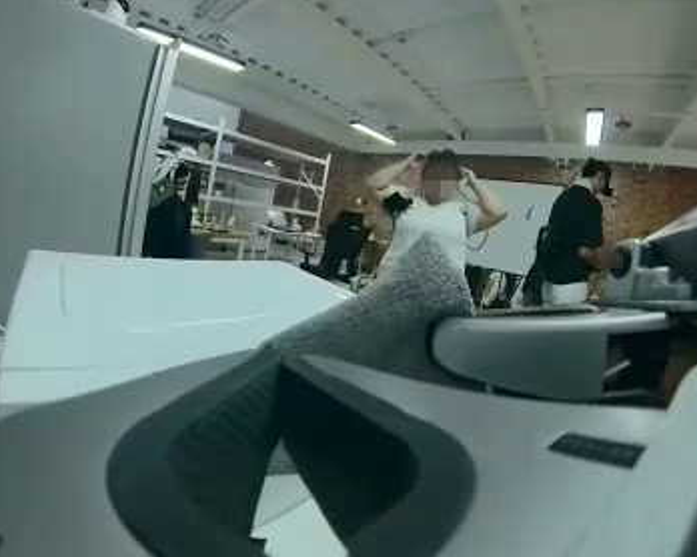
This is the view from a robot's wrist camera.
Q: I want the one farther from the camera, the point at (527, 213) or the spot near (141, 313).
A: the point at (527, 213)
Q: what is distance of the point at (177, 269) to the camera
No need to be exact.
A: 43 cm
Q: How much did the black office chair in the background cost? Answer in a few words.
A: Can't tell from the photo.
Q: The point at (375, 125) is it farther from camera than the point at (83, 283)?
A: yes
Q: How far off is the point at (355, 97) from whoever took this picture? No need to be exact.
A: 456 cm
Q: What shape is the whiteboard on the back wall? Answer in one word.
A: Rectangular
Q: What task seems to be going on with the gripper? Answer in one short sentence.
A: The gripper seems to be holding or pulling up a piece of grey textured cloth.
